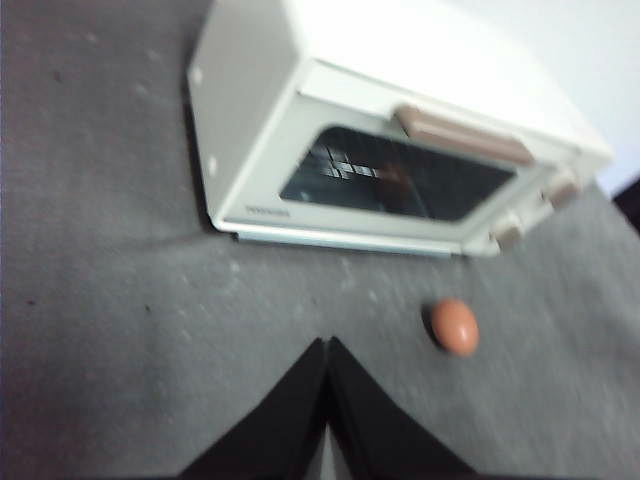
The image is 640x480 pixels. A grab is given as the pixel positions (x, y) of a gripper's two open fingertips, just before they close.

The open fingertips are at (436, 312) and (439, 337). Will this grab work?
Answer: No

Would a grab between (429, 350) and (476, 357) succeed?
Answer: No

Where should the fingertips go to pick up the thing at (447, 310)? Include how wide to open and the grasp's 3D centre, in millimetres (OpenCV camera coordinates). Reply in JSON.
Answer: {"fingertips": [[433, 297], [441, 355]], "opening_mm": 70, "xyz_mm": [116, 89, 477]}

